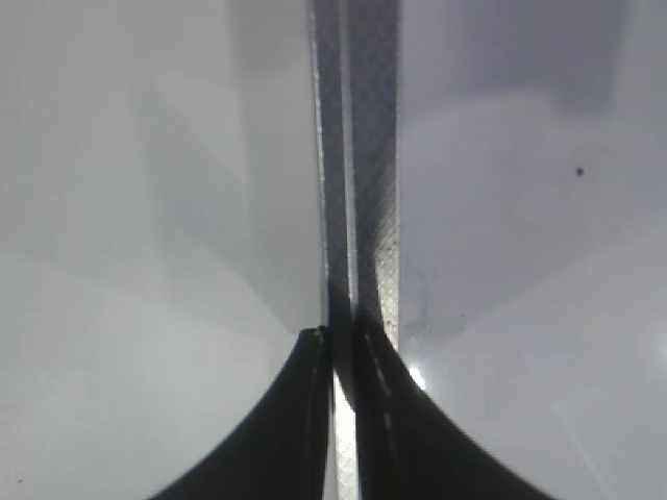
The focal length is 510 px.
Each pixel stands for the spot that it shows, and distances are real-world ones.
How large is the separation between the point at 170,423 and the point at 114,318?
3.2 centimetres

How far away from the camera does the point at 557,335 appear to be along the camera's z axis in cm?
12.8

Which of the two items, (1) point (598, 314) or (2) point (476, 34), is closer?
(2) point (476, 34)

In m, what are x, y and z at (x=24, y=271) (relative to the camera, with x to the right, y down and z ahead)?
(-0.068, 0.008, 0.114)

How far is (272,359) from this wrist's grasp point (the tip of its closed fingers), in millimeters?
18

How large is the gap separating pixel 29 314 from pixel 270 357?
0.183ft

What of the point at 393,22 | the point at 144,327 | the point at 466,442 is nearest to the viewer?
the point at 466,442

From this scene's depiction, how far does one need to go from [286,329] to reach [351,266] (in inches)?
0.91

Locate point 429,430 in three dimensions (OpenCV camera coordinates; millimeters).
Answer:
(14, 30, 77)

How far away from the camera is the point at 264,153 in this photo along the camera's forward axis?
0.109 meters

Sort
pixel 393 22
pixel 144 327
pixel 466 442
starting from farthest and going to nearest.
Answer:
pixel 144 327 > pixel 393 22 > pixel 466 442

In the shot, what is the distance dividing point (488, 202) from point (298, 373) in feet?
0.182

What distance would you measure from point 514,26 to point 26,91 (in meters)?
0.096

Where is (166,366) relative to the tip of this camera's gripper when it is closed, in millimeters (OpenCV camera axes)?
(-43, 1, 5)

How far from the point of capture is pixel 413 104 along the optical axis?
10.5 centimetres

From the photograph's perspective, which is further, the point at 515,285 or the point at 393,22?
the point at 515,285

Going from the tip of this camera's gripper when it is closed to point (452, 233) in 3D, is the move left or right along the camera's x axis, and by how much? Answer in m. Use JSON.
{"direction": "right", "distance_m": 0.025}

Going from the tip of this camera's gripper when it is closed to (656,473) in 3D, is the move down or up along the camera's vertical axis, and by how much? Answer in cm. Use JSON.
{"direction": "down", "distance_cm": 3.6}

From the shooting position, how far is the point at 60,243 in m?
0.112

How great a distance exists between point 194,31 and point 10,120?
41mm

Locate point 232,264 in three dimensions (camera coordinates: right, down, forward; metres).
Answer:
(-0.023, 0.007, 0.116)

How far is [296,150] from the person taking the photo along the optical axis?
0.109 meters

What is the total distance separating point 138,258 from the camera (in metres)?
0.115

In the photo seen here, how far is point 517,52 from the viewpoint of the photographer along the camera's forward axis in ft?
0.337

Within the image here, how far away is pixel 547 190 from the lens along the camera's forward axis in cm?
11.4

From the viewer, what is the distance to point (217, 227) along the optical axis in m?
0.113

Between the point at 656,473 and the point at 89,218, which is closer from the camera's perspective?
the point at 89,218
